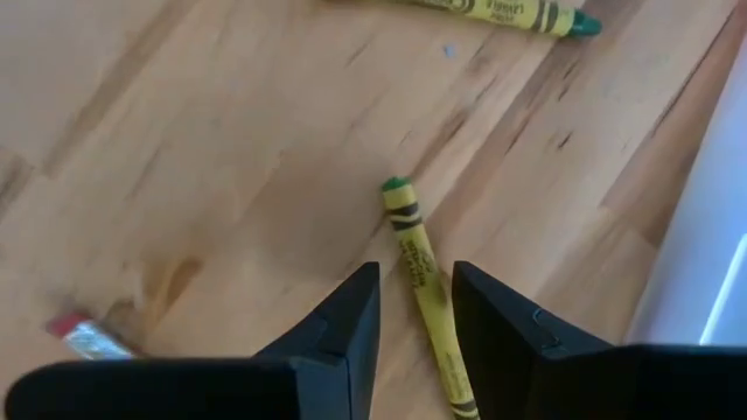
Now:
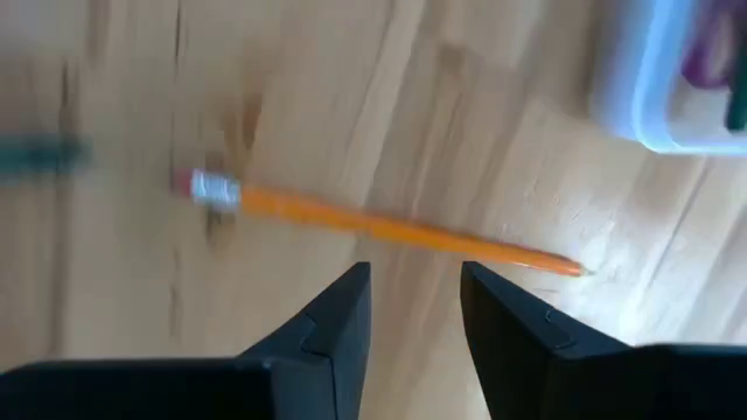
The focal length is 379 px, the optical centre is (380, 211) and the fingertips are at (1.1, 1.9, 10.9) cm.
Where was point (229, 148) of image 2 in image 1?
[146, 302]
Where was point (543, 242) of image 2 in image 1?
out of view
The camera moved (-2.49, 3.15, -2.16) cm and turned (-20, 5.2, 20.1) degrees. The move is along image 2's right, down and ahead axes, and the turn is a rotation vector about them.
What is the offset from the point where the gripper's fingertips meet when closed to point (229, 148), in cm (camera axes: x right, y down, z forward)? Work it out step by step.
Match in image 1: (146, 302)
Lens distortion: small
With the camera's turn undone = (146, 302) rotated by (20, -5.2, -20.1) degrees = (135, 252)
Shift in y = 252 - 148 = 104 px
Pixels from centre = 252 - 211 = 41 px
Depth = (focal length · move down - pixels from centre · move ahead) / shift = (379 · 3.15 - 41 · (-2.16)) / 104 = (1193.85 - (-88.56)) / 104 = 1282.41 / 104 = 12.3 cm
Right of the camera = (x - centre x) · depth / focal length = (229 - 380) · 12.3 / 379 = -4.9 cm
Down from the camera = (y - centre y) · depth / focal length = (148 - 211) · 12.3 / 379 = -2.0 cm
Offset = (right, down, depth) - fingertips = (-4.9, -2.0, 12.3) - (1.1, 1.9, 10.9) = (-6.0, -3.9, 1.4) cm
Would closing now pinch that exact spot? no
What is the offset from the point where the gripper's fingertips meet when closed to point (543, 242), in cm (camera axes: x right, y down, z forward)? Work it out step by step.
Match in image 1: out of view, so can't triangulate
Estimated depth ≈ 17.8 cm
Right of the camera = (x - centre x) · depth / focal length = (543 - 380) · 17.8 / 379 = 7.7 cm
Down from the camera = (y - centre y) · depth / focal length = (242 - 211) · 17.8 / 379 = 1.5 cm
Offset = (right, down, depth) - fingertips = (7.7, 1.5, 17.8) - (1.1, 1.9, 10.9) = (6.6, -0.4, 6.9) cm
Would closing now pinch that exact spot? no
